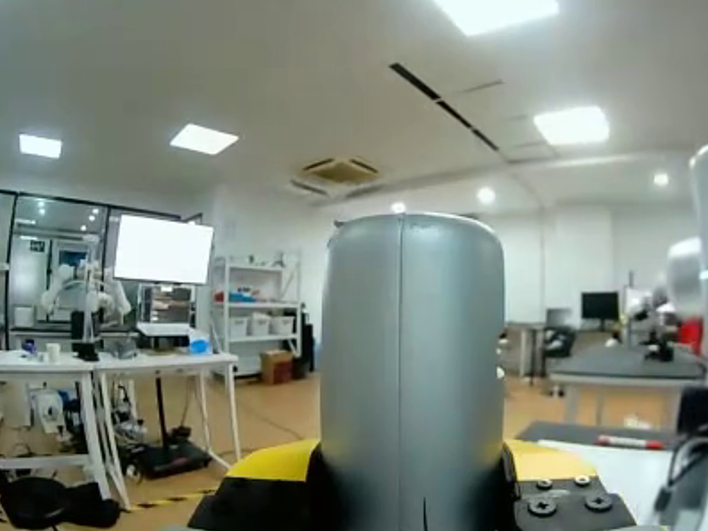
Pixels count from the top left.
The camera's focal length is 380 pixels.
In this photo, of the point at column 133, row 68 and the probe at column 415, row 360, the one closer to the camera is the probe at column 415, row 360.
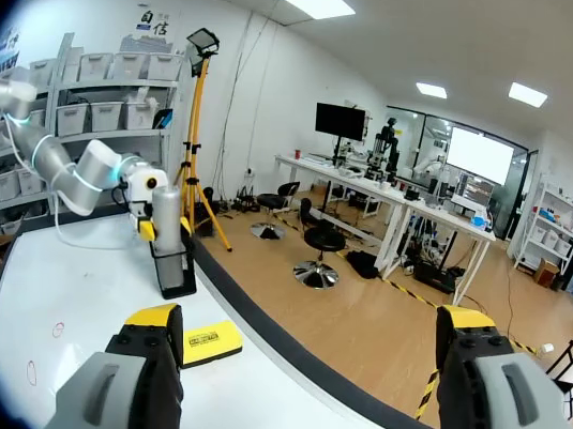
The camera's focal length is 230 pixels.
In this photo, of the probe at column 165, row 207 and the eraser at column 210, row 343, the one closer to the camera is the eraser.
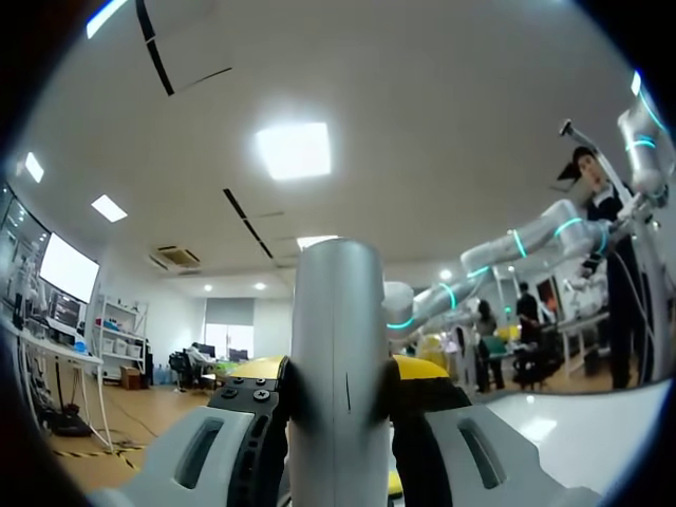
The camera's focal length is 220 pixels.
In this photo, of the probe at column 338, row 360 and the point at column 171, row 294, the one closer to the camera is the probe at column 338, row 360.
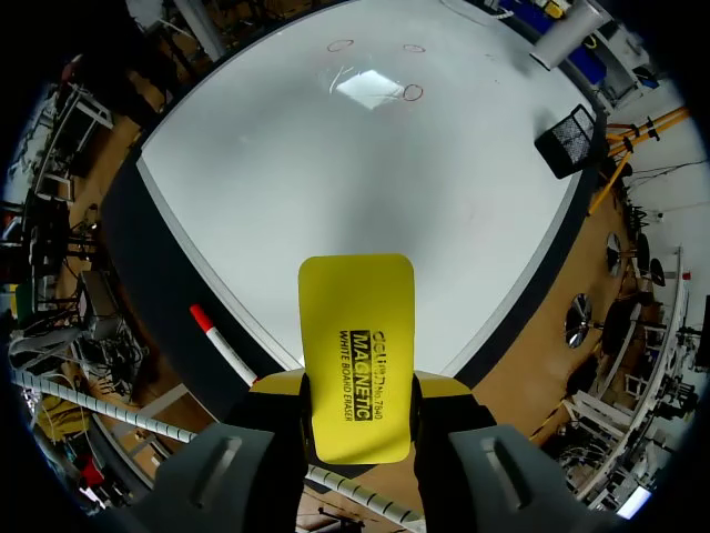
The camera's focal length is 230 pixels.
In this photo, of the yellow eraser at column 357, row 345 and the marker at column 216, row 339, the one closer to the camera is the yellow eraser.
